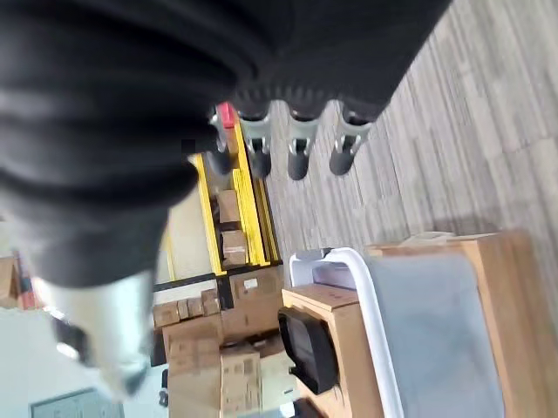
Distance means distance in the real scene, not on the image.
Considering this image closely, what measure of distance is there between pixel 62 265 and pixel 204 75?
0.056 m

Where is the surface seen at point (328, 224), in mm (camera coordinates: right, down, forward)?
(406, 13, 1769)

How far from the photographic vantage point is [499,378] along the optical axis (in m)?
0.600

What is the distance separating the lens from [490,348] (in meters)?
0.602

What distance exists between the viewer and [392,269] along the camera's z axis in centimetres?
55.0

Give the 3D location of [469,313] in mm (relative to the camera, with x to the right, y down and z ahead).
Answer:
(437, 197, 593)

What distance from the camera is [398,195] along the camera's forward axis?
113.7 cm

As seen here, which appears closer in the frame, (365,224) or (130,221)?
(130,221)

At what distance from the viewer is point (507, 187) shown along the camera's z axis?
74.3 centimetres

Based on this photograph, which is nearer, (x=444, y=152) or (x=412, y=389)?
(x=412, y=389)

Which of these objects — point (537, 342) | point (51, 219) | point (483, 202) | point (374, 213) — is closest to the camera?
point (51, 219)

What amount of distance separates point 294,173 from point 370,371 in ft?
1.699

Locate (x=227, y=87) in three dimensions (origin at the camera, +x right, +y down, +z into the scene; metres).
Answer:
(-0.010, -0.034, 0.070)

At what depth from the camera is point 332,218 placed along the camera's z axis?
1694 mm

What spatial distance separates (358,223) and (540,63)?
90.9 cm

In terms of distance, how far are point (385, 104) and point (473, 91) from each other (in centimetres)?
94.4

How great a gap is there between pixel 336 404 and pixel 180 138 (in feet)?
2.433

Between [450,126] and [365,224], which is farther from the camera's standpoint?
[365,224]

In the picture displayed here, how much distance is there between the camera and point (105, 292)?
0.243 ft

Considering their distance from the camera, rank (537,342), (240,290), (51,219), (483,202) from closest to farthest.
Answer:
(51,219)
(537,342)
(483,202)
(240,290)

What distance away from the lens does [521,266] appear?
621 mm

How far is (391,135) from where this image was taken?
113.3 centimetres

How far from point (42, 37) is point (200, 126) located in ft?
0.111
